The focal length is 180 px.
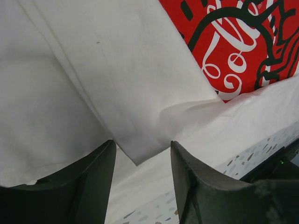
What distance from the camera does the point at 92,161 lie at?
0.096 metres

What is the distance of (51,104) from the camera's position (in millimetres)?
118

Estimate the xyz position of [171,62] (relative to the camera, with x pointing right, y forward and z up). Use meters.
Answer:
(0.015, 0.145, 0.041)

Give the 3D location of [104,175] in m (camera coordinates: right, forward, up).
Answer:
(-0.029, 0.109, -0.037)

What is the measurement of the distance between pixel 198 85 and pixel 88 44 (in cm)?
10.4

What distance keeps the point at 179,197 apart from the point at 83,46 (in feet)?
0.340

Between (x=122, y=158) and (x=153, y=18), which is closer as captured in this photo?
(x=153, y=18)

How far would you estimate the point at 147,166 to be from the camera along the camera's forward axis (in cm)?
19.2

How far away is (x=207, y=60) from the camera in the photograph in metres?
0.167

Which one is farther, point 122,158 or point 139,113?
point 122,158

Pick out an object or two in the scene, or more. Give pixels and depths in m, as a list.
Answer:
- cream-white cotton t-shirt [117,70]: 0.125 m

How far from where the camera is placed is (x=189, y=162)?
0.312 ft

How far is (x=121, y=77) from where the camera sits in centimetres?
12.9

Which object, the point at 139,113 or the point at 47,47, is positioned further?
the point at 139,113

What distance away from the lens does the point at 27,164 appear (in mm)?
131

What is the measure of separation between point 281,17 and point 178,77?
14.1 centimetres

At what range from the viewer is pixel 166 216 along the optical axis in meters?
0.298

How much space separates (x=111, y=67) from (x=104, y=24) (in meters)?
0.027
